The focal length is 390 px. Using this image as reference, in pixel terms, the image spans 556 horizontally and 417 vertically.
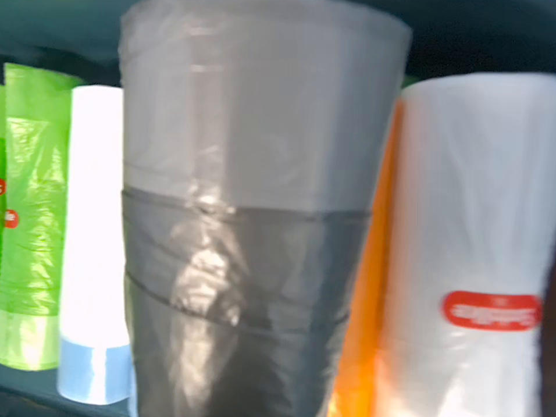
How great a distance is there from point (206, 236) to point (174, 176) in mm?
10

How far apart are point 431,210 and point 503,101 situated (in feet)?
0.111

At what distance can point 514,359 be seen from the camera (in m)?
0.129

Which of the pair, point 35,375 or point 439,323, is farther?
point 35,375

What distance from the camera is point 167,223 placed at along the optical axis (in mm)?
61

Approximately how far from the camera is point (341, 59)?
6.2cm

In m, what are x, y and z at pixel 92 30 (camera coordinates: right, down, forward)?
(-0.089, -0.079, 0.176)

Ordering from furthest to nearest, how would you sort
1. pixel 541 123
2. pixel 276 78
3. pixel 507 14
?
pixel 507 14
pixel 541 123
pixel 276 78

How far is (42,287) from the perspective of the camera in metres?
0.183

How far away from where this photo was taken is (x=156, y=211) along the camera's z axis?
0.202 ft

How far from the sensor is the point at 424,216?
132 mm

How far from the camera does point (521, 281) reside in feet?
0.420

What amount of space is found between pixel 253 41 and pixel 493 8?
12.1cm

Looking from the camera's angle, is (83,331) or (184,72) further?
(83,331)

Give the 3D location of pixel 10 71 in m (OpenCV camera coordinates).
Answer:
(-0.131, -0.063, 0.172)

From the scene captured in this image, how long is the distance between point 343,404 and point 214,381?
0.093 meters

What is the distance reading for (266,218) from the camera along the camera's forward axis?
60mm

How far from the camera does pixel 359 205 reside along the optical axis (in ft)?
0.228

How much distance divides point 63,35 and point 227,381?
18.9 cm

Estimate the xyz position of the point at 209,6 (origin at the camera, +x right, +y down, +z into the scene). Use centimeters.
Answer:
(-1.1, -2.8, 5.8)

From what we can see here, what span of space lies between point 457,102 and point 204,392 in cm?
10.9

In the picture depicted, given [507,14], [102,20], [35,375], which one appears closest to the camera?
[507,14]

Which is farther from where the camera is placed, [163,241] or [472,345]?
[472,345]
